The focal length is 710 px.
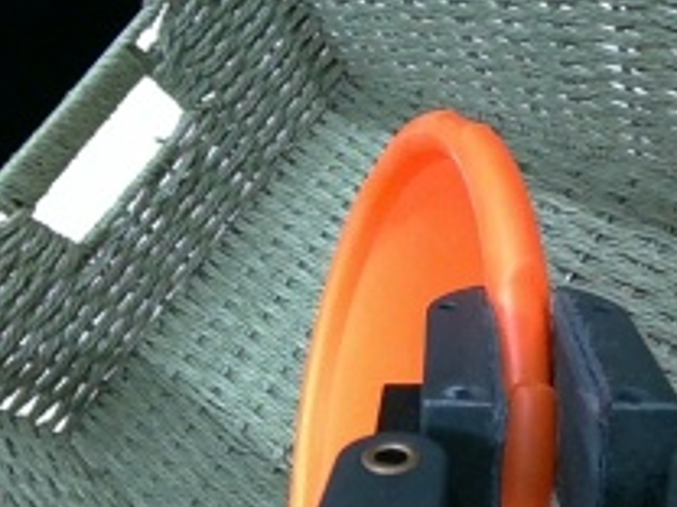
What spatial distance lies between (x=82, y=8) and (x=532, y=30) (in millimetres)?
687

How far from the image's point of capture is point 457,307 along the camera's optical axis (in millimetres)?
100

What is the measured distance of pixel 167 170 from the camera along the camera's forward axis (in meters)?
0.361

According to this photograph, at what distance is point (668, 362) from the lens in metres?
0.254

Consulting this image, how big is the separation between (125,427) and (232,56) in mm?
191

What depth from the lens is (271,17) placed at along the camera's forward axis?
1.213 feet

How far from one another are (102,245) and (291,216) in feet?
0.303

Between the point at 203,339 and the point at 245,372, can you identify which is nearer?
the point at 245,372

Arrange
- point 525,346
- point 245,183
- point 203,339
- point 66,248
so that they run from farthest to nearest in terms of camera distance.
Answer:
1. point 245,183
2. point 203,339
3. point 66,248
4. point 525,346

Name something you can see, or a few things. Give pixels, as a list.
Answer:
- round orange plastic plate [411,326]

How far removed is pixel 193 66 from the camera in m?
0.350

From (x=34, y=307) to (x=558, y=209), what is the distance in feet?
0.789

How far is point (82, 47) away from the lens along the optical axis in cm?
85.3

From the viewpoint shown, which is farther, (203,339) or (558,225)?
(203,339)

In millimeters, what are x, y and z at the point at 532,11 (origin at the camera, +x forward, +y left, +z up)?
(266, -74, 92)

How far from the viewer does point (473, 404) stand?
7.3cm

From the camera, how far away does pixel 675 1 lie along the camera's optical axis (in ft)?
0.706

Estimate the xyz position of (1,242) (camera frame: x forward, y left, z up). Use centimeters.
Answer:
(32.2, 13.9, 0.4)
